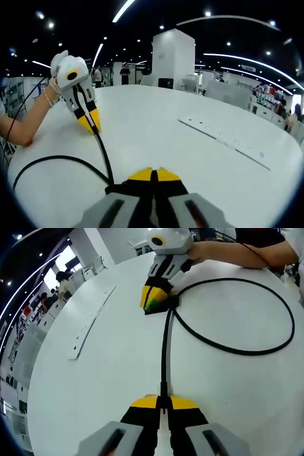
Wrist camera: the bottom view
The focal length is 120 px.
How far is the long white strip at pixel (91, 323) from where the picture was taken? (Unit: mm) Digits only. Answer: 286
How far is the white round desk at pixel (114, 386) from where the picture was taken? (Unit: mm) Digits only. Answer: 157
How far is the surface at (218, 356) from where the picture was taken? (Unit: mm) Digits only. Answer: 127
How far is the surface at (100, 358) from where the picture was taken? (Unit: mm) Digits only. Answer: 199
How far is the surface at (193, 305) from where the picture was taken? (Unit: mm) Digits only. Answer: 188
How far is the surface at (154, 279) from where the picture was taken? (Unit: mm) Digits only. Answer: 199
